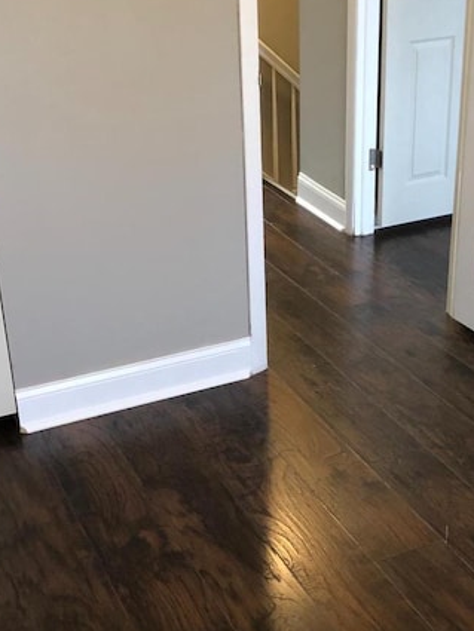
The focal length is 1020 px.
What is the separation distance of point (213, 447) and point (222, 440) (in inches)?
1.7

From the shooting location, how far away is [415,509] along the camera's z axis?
246 cm

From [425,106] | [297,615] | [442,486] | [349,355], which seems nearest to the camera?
[297,615]

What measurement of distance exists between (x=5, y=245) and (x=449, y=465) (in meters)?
1.29

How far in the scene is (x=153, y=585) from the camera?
2.27m

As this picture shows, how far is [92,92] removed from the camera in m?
2.61

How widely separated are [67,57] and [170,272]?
665 mm

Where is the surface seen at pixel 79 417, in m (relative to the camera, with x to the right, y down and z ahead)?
(-0.44, 0.29, 2.92)

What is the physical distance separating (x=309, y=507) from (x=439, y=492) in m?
0.33

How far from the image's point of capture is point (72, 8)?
8.23 feet

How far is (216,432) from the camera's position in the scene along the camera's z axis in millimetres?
2829

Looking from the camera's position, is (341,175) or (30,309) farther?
(341,175)

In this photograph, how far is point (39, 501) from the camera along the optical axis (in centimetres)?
257

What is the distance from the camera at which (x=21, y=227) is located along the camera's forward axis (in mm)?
2674

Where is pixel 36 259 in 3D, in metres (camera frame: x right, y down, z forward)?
(-0.53, -0.15, 2.72)

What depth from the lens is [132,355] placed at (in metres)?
2.94

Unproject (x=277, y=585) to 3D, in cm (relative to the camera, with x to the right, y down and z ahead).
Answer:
(9, 59, 224)

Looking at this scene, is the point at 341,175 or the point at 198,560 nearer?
the point at 198,560

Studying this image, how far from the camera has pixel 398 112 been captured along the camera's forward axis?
12.8 feet

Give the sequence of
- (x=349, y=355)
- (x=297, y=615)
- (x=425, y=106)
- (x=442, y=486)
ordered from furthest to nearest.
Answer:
(x=425, y=106) → (x=349, y=355) → (x=442, y=486) → (x=297, y=615)

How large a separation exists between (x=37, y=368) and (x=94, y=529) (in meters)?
0.56

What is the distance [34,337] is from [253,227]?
2.24ft

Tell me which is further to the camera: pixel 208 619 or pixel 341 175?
pixel 341 175
